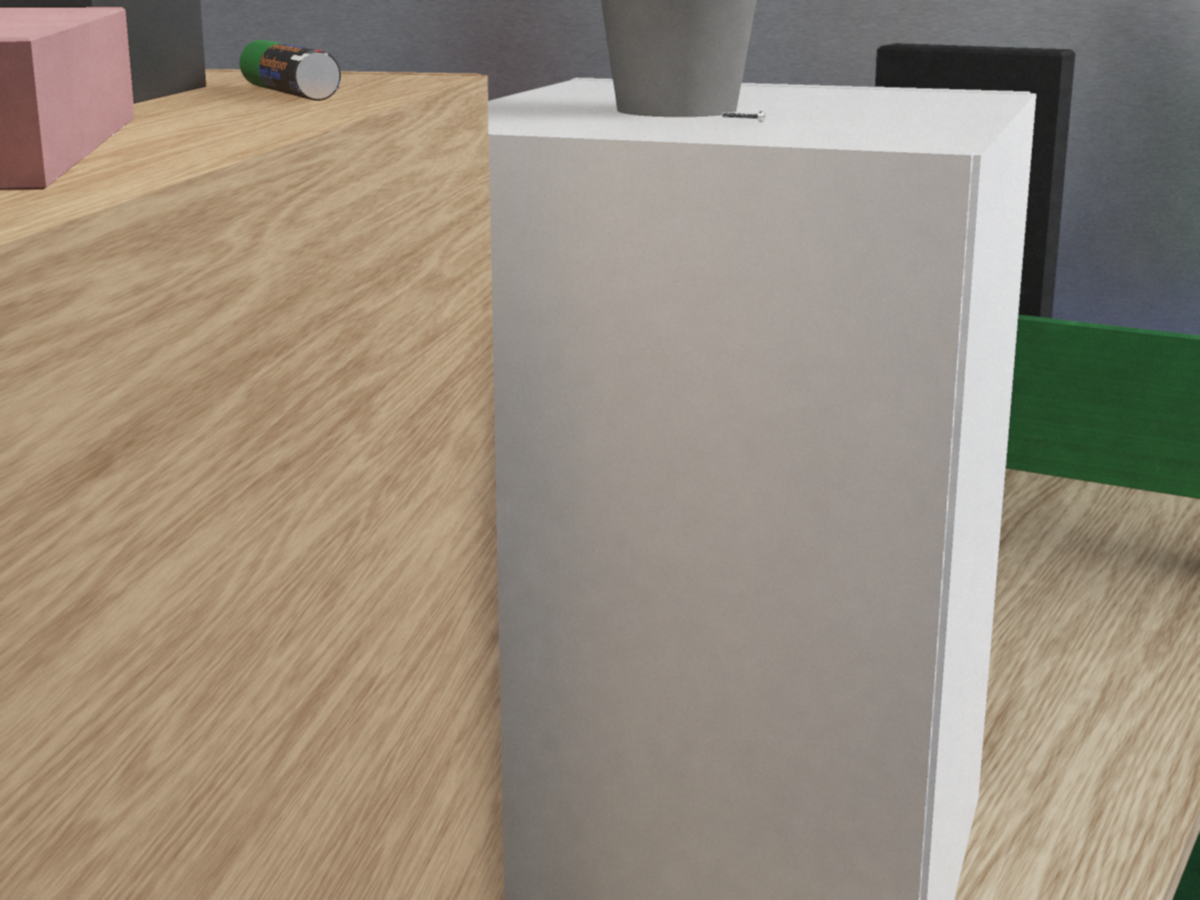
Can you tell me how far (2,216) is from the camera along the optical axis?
0.359 m

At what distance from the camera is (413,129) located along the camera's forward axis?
59.8 cm

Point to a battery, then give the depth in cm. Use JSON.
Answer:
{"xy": [290, 69], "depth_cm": 59.2}

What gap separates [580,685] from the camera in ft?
2.738

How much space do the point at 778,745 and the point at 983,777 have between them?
0.371 m

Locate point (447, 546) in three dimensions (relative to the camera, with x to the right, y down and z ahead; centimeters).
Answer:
(-6.4, 4.1, 67.9)

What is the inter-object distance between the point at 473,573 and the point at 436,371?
0.384 ft

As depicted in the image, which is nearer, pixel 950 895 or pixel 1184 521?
pixel 950 895

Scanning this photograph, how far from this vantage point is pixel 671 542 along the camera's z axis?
794 millimetres

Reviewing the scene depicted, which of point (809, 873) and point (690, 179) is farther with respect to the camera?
point (809, 873)

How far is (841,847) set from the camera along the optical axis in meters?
0.812

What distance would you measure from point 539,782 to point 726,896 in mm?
114

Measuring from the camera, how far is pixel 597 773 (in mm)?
847

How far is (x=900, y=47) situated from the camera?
71.68 inches

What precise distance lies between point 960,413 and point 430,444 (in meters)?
0.248

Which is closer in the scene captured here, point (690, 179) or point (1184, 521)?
point (690, 179)

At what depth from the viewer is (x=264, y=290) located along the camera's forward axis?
0.465 metres

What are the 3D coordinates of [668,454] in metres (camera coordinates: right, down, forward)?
(0.033, 0.002, 0.780)
